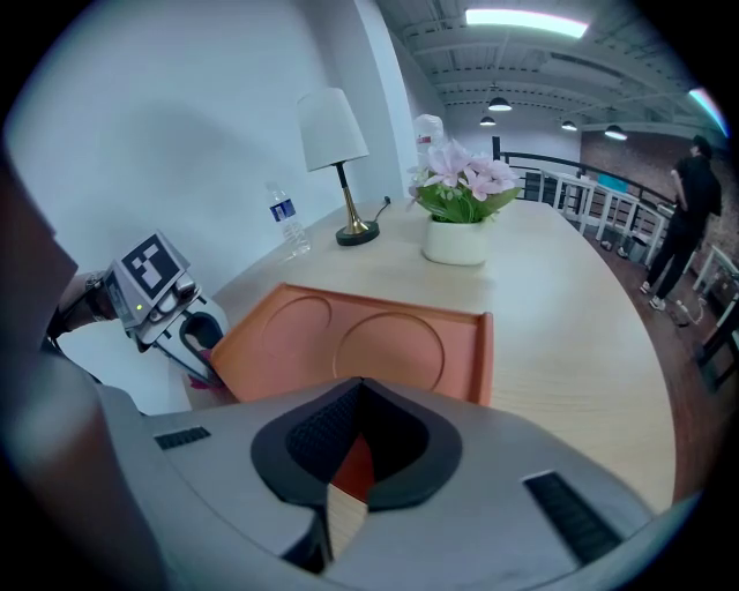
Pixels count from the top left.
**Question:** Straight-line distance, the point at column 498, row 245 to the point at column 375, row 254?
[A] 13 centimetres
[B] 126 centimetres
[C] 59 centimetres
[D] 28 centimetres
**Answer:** D

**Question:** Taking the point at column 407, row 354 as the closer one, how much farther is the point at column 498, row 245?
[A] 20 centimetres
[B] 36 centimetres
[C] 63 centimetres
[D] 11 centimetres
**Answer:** A

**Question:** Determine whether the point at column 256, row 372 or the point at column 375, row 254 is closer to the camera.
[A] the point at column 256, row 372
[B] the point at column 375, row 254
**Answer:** A

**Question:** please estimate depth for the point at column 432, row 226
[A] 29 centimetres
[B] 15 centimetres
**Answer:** A

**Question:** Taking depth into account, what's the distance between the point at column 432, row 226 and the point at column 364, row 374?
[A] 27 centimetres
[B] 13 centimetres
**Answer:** A

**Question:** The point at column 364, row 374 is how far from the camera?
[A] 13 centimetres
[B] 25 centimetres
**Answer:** A

